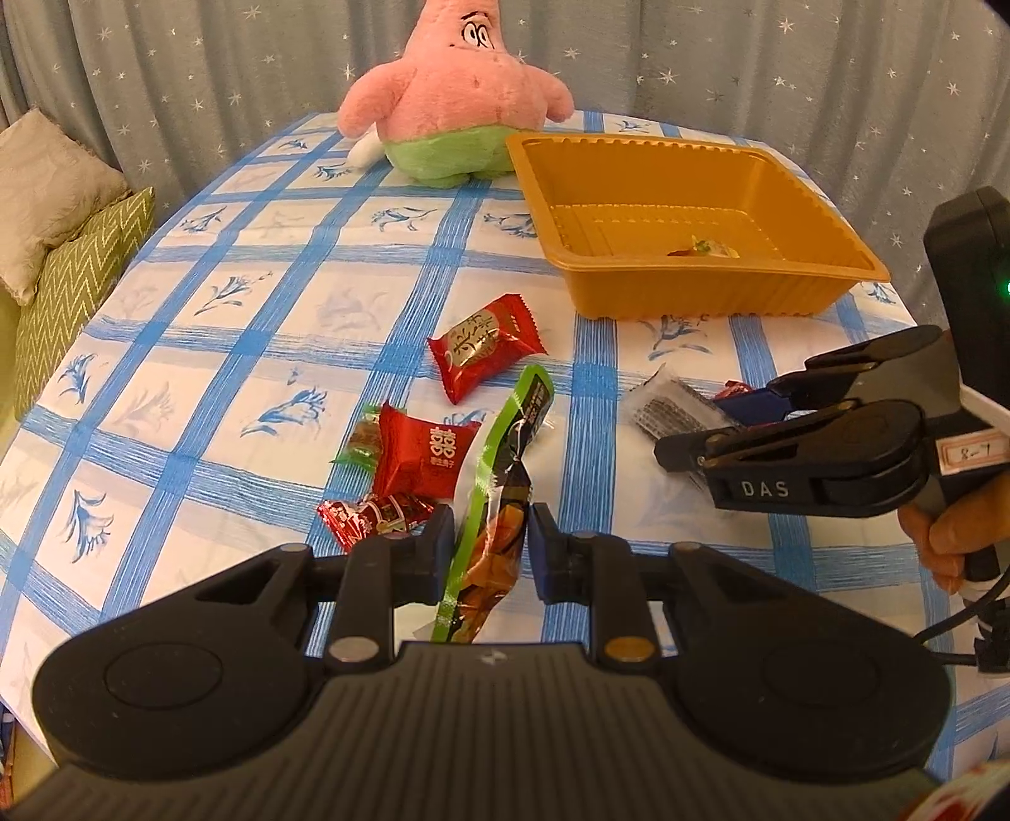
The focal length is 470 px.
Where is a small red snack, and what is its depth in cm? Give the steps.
Location: (499, 335)
Edges: (440, 372), (532, 319)
Span in pixels = √((532 − 440)² + (372 − 319)²) = 106 px
Physical span ≈ 6.2 cm
Depth = focal length × physical span ÷ span in pixels = 470 × 6.2 ÷ 106 = 27.5 cm
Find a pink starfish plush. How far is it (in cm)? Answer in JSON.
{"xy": [443, 107], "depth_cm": 34.9}
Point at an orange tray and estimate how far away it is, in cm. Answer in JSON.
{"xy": [611, 203], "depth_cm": 40.8}
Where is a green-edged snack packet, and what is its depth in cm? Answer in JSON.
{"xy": [489, 545], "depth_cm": 13.9}
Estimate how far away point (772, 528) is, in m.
0.215
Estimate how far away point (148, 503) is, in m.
0.226
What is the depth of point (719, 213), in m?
0.408
